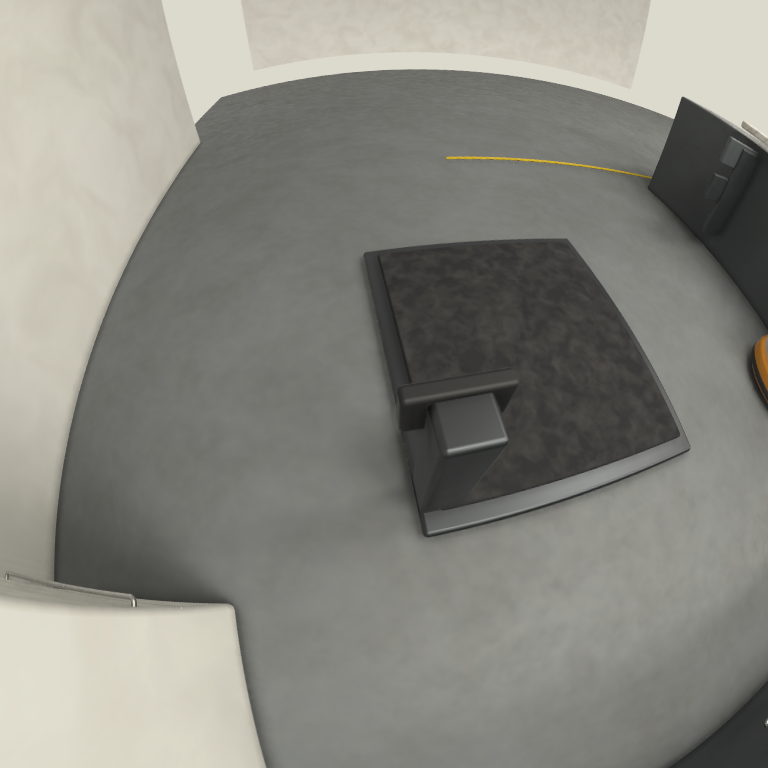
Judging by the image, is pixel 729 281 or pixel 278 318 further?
pixel 729 281

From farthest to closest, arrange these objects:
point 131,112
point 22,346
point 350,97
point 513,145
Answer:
point 350,97, point 513,145, point 131,112, point 22,346

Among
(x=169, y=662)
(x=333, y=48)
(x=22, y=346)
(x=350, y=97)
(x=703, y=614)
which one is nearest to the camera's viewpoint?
(x=169, y=662)

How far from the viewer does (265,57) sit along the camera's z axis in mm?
4571

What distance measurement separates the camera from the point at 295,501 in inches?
30.98

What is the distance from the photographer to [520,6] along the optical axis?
3.912 metres

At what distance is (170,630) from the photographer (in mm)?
396

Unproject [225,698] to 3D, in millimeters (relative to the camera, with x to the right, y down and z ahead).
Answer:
(-308, 611, 446)

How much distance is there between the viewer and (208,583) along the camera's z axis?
2.221ft

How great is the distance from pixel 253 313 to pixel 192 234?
727 millimetres

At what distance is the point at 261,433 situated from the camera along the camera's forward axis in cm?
87.9

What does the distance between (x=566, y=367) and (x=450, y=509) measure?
1.675 ft

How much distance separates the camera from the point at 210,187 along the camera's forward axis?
5.429 ft

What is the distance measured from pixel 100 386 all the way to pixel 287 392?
29.16 inches

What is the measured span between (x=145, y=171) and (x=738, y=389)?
9.992ft

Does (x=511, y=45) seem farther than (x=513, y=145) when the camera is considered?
Yes

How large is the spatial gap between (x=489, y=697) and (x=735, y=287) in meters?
2.166

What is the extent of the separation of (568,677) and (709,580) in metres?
0.512

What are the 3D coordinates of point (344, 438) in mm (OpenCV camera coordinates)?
(-98, 135, 868)

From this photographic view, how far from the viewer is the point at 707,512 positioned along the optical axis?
686mm

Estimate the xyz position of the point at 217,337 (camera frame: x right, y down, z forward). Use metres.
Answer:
(-0.538, -0.150, 1.053)

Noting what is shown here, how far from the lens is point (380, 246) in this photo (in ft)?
4.102

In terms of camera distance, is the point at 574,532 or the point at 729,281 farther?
the point at 729,281
